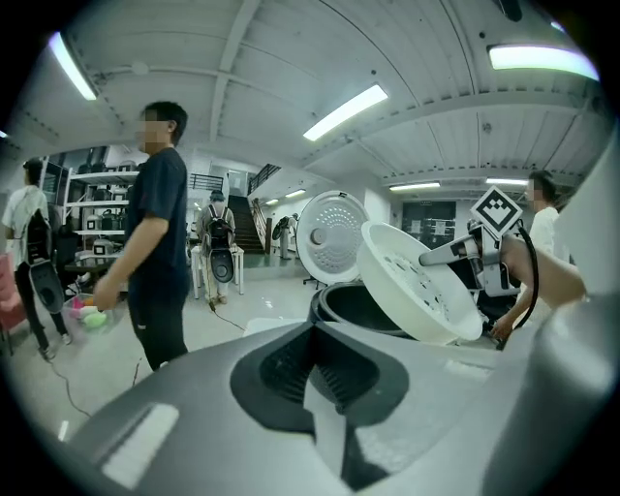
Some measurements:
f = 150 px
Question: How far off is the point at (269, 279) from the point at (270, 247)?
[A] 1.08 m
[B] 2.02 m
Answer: [B]

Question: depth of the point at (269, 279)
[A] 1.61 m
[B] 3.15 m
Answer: [B]

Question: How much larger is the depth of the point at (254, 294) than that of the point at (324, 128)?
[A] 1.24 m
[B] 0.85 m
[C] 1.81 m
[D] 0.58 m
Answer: [B]

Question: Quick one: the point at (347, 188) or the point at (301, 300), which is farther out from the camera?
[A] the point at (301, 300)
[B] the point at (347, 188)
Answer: [B]

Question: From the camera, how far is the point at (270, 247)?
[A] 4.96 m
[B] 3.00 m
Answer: [A]

